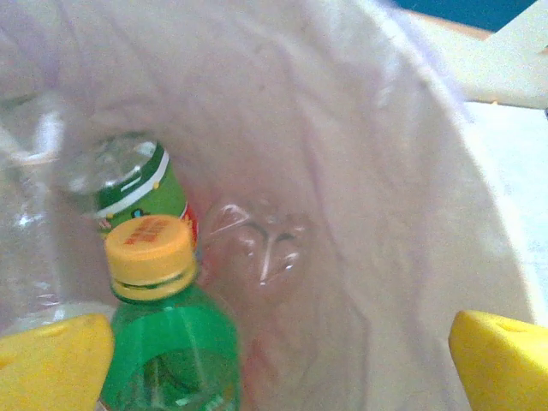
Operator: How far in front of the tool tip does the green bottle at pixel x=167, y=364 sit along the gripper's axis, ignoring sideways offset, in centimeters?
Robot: about 0.8 cm
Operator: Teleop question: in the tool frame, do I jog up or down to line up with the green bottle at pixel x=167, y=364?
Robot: down
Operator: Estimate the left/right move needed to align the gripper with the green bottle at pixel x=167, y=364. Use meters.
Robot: left: 0.037 m
